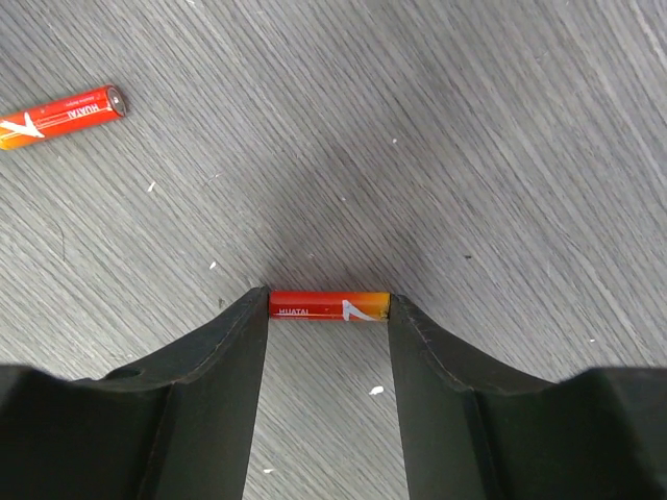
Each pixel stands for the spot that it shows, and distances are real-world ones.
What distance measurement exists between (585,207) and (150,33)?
0.507 ft

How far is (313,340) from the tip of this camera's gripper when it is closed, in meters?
0.019

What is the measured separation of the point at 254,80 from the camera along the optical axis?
0.131 m

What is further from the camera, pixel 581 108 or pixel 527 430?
pixel 581 108

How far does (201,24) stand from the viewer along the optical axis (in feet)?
0.415

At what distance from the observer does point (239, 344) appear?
0.100 metres

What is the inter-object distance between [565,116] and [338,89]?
0.243ft

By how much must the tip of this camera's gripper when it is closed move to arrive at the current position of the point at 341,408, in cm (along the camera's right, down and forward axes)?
(0.5, 4.7, 1.6)

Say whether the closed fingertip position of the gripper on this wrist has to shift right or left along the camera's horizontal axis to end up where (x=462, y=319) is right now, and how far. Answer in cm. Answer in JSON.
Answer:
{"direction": "right", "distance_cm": 5.0}

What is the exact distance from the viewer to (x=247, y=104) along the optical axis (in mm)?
133

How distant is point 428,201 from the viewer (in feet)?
0.460

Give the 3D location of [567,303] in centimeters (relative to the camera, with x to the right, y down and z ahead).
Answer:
(8.6, 2.0, 14.9)

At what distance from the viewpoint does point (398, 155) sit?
0.447 feet

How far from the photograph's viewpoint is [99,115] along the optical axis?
5.00 inches

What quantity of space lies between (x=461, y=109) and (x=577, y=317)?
88 mm

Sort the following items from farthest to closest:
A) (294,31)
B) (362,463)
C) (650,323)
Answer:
(362,463), (650,323), (294,31)

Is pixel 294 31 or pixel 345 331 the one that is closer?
pixel 294 31

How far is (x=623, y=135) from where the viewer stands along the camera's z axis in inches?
5.20

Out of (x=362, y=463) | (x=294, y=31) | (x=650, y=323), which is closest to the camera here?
(x=294, y=31)

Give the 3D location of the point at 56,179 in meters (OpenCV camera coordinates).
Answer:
(-0.098, -0.025, 0.142)

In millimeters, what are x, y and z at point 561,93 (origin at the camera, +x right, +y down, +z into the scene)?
(72, -50, 129)

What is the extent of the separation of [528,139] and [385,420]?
119 mm

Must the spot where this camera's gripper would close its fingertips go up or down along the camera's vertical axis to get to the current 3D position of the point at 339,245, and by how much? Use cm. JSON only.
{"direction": "up", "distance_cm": 2.0}

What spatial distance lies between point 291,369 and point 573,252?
0.371 ft

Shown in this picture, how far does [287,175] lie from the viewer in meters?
0.139

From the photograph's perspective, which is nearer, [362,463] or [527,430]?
[527,430]
